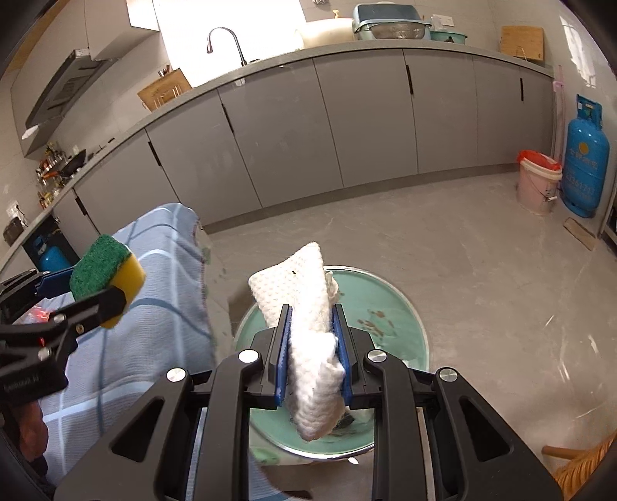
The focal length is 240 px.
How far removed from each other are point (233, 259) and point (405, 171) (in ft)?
3.125

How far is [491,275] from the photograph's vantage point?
65.1 cm

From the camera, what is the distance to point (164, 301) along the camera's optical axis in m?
0.221

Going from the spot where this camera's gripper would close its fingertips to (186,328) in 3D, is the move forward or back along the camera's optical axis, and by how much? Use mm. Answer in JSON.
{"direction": "forward", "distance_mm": 97}

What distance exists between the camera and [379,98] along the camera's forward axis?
85.1 centimetres

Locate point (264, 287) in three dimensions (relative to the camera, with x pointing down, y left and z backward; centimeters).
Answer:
(2.0, 2.7, -14.2)

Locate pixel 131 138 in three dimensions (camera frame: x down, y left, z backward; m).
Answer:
(-0.592, 0.912, -0.861)

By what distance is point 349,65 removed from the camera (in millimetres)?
755

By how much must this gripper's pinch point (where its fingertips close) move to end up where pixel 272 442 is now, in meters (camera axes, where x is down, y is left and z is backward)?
(0.145, 0.037, -0.045)

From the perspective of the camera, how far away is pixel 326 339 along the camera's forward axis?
0.087 m

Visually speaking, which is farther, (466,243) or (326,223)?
(326,223)

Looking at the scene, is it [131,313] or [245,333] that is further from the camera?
[245,333]

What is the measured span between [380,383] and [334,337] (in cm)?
3.0

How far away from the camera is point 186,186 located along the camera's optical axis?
1.082 m

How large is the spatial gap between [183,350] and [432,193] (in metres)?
1.228

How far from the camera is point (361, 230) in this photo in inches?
39.54

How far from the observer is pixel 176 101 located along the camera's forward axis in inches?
30.95

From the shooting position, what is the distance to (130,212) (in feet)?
3.725

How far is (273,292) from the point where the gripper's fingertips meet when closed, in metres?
0.027

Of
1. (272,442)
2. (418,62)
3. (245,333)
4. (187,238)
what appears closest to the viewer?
(272,442)

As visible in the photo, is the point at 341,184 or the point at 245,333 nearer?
the point at 245,333

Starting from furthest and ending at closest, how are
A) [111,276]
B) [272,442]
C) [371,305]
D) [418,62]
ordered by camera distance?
[418,62] > [371,305] > [272,442] > [111,276]

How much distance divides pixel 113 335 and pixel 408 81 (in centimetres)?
123.4

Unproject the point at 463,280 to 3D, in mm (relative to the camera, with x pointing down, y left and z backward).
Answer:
(90, -520, -680)

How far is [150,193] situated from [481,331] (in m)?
1.582

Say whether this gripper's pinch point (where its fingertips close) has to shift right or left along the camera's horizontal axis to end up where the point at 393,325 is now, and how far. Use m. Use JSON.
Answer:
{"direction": "right", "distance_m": 0.110}

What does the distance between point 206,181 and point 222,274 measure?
66.2 cm
